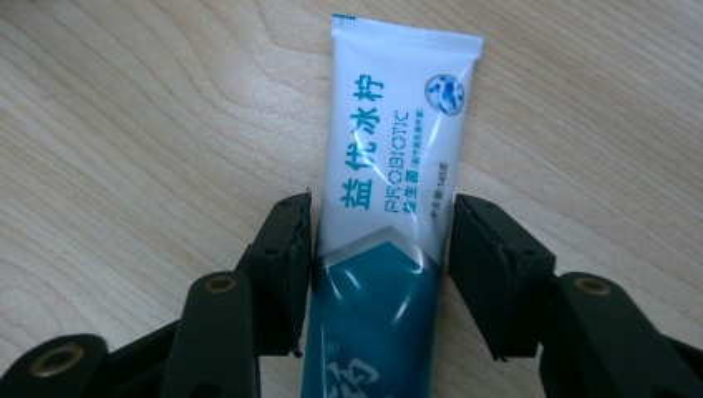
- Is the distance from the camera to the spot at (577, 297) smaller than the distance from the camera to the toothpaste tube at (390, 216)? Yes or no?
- Yes.
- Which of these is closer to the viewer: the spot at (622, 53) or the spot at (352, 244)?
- The spot at (352, 244).
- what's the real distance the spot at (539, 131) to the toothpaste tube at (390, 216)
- Around 2.3 inches.
